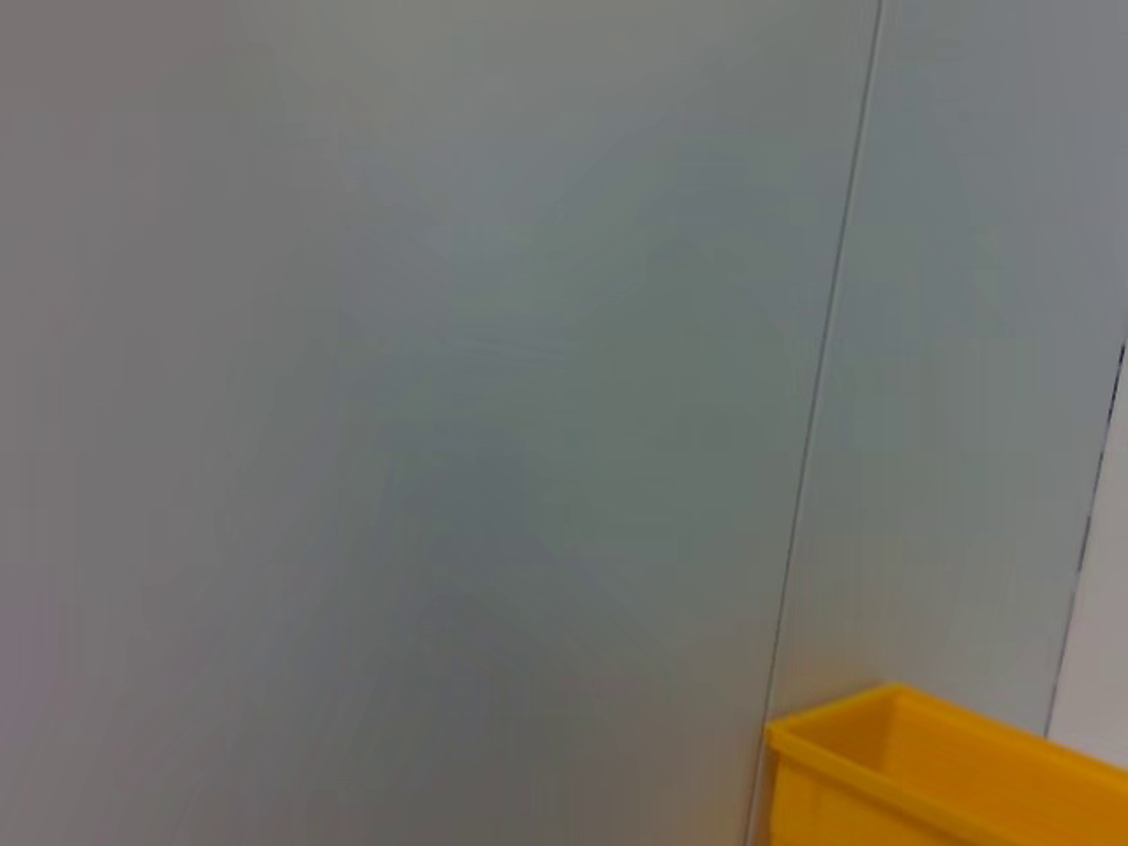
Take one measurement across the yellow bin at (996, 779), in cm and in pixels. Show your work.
Real span ≈ 18.2 cm
Edge pixels: (778, 764), (1107, 764)
Span in the image = 1107 − 778 = 329 px
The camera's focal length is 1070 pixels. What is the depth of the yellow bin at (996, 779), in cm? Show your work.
Distance = focal length × real span ÷ span in the image = 1070 × 18.2 ÷ 329 = 59.2 cm
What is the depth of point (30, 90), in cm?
29.3
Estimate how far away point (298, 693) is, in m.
0.381
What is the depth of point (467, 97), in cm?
38.1
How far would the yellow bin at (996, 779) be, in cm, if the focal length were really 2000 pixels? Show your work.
Distance = focal length × real span ÷ span in the image = 2000 × 18.2 ÷ 329 = 110.6 cm
